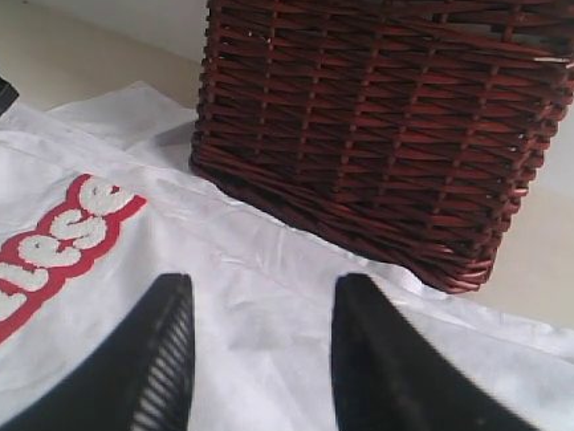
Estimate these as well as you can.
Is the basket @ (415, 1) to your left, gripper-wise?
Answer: nope
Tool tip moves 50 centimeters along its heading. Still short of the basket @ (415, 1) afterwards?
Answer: nope
